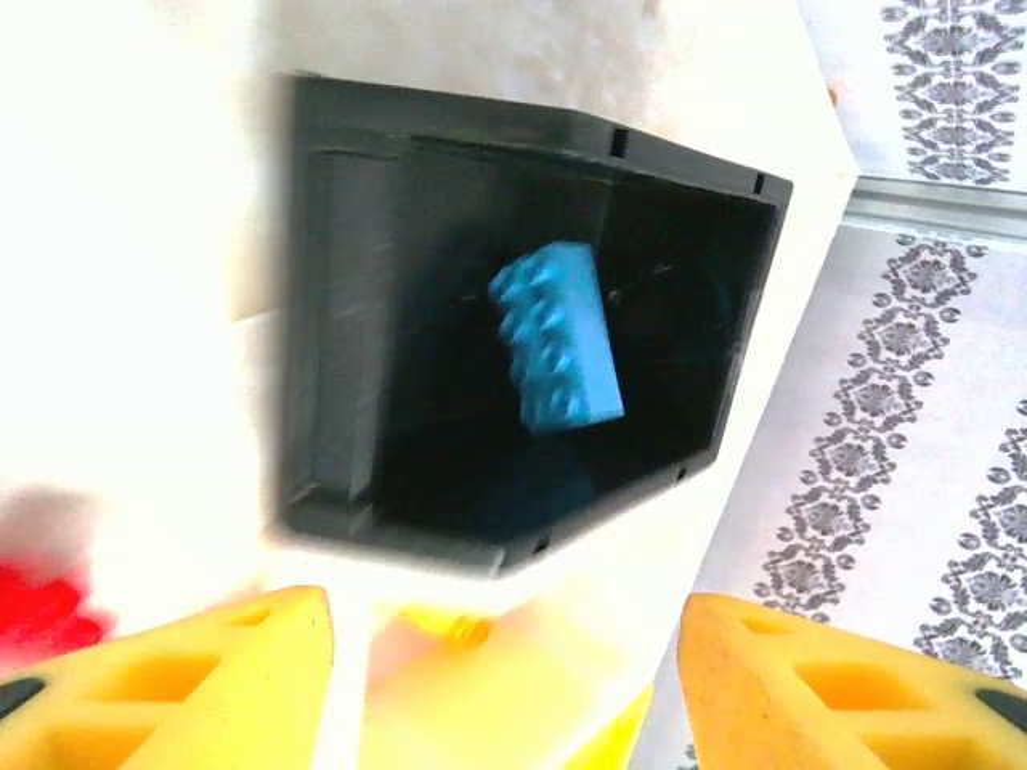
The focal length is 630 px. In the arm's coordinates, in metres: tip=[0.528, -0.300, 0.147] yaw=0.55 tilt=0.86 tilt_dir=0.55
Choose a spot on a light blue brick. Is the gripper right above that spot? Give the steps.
Light blue brick: at (559, 340)
Spot straight below the gripper: (152, 382)
Error right in the image ~ 0.120 m
Error up in the image ~ -0.013 m (as if seen from straight overhead; perspective puts the point's pixel above the landing spot)
Image right, in the arm's axes = (cos(yaw), sin(yaw)) = (cos(0.55), sin(0.55)) = (0.853, 0.523)
Image up, in the arm's axes = (-sin(yaw), cos(yaw)) = (-0.523, 0.853)
Move = error right * image right + error up * image up = 0.120 * (0.853, 0.523) + (-0.013) * (-0.523, 0.853) = (0.109, 0.052) m
Goal = tip + move = (0.528, -0.300) + (0.109, 0.052) = (0.637, -0.248) m
Distance to move = sqrt(0.109**2 + 0.052**2) = 0.121 m
Lined up (within 0.02 m)? 0.121 >= 0.02, so no
